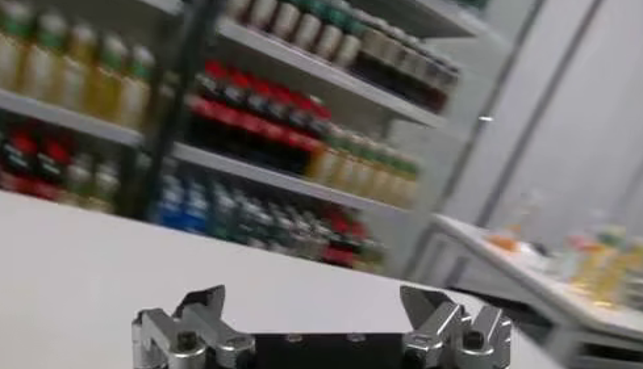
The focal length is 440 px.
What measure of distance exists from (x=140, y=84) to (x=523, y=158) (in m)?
2.210

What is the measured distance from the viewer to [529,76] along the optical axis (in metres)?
2.417

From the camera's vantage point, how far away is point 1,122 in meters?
1.148

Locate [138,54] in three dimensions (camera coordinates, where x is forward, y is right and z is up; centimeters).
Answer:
(109.8, -47.7, 33.9)

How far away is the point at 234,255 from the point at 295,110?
865 millimetres

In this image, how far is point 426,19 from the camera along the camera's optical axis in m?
1.591

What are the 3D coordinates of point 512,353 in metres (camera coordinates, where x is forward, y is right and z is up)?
(0.621, 0.265, -0.237)

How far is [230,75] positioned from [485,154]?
1.716 metres

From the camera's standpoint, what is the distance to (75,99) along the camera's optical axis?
104.1 centimetres

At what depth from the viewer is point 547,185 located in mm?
2732

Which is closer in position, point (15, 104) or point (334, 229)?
point (15, 104)

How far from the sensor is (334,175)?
1.435 meters

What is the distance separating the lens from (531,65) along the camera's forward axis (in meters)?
2.398

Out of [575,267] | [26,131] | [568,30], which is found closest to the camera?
[26,131]

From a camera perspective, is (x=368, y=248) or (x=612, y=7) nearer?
(x=368, y=248)

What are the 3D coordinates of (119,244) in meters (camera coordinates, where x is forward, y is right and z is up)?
(0.425, -0.206, -0.061)

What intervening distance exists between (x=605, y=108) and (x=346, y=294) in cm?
276.6

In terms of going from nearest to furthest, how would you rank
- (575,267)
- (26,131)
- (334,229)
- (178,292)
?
(178,292)
(26,131)
(575,267)
(334,229)

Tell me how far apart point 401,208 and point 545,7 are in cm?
148.9

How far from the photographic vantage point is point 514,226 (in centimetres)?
139.6

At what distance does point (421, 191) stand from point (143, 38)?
1.071 meters

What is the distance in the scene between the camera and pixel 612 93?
2.682m

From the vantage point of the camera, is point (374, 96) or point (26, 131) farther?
point (374, 96)
